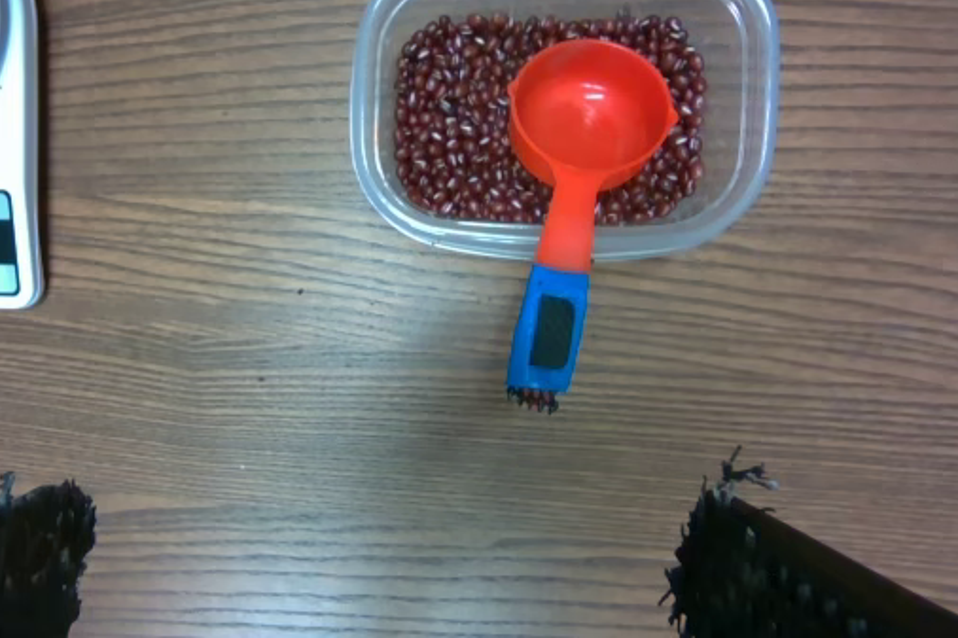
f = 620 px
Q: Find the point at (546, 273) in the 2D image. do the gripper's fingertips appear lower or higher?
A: lower
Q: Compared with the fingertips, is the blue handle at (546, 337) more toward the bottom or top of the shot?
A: top
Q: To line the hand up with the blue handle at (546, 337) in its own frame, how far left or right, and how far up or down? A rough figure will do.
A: right: 54 mm, down: 35 mm
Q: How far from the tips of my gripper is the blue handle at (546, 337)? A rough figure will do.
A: approximately 139 mm
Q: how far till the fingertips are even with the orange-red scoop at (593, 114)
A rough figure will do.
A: approximately 208 mm
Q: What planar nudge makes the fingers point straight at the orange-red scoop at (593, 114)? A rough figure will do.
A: right: 87 mm, up: 31 mm
